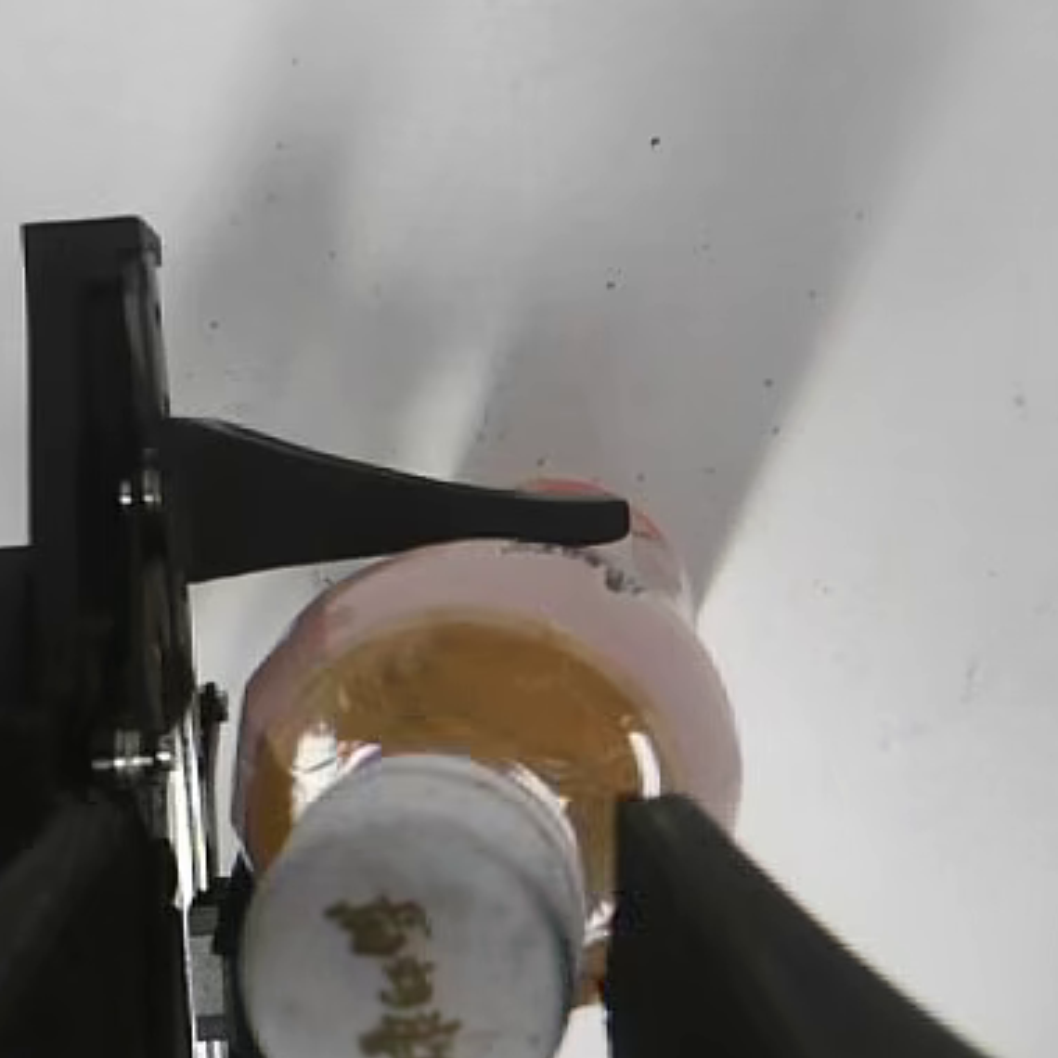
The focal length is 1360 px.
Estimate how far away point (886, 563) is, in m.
0.30
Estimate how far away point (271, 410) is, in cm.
32.6
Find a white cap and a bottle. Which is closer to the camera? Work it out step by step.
White cap: at (410, 948), depth ≈ 10.3 cm
Bottle: at (452, 722), depth ≈ 14.1 cm
Comparison: 10.3 < 14.1
Answer: white cap
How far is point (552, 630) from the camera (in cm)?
14.6
